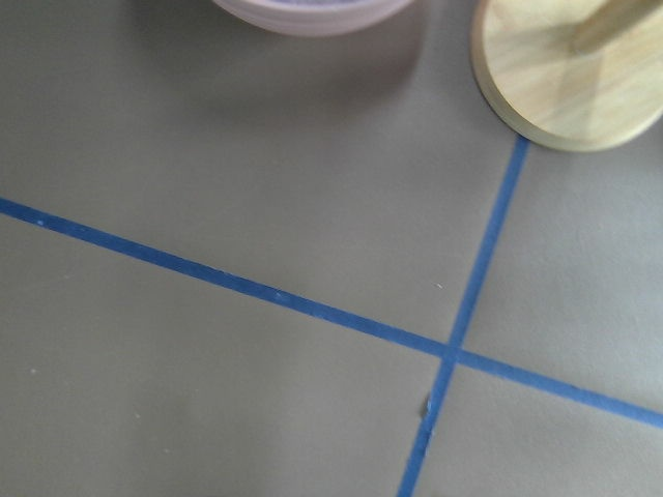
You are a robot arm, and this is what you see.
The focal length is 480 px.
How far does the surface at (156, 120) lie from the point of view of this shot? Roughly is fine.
32 centimeters
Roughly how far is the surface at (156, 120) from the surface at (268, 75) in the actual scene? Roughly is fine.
8 centimeters
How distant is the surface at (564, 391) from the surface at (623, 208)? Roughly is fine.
13 centimeters
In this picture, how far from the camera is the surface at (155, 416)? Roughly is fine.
31 centimeters
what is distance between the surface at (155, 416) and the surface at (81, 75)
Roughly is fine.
23 centimeters
